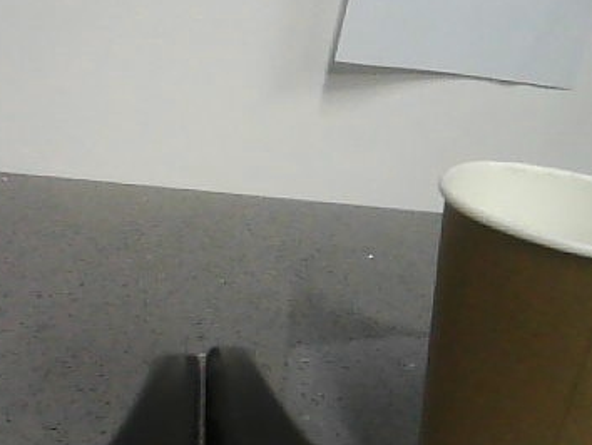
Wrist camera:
The camera is separated from pixel [42, 310] by 42.0 centimeters.
Straight-line distance, pixel [328, 288] to pixel [475, 213]: 26.9 centimeters.
From the camera's viewpoint, the farther of pixel [328, 288] and pixel [335, 77] is pixel [335, 77].
The camera is separated from pixel [475, 213] by 25.0 centimeters.
Judging by eye, pixel [69, 322] is 41.3 centimeters from the camera.
In camera coordinates, pixel [464, 154] has a depth of 69.5 centimeters.
Pixel [520, 136] appears at a camera distance of 69.7 centimeters.
